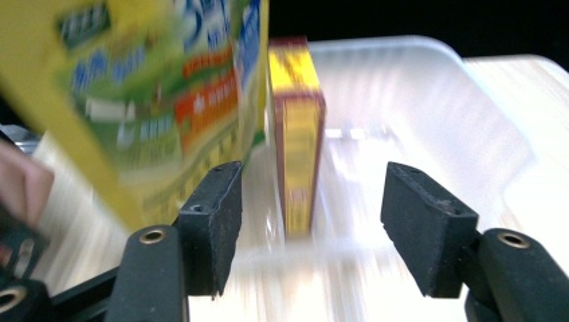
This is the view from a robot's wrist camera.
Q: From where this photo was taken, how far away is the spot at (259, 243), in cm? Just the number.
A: 22.3
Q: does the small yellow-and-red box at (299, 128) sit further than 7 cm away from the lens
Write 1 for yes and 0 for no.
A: 1
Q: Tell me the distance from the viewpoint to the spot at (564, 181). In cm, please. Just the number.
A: 25.6
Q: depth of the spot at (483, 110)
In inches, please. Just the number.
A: 7.5
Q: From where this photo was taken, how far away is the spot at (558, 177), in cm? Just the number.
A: 25.9
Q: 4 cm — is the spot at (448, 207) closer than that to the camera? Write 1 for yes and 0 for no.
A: 0
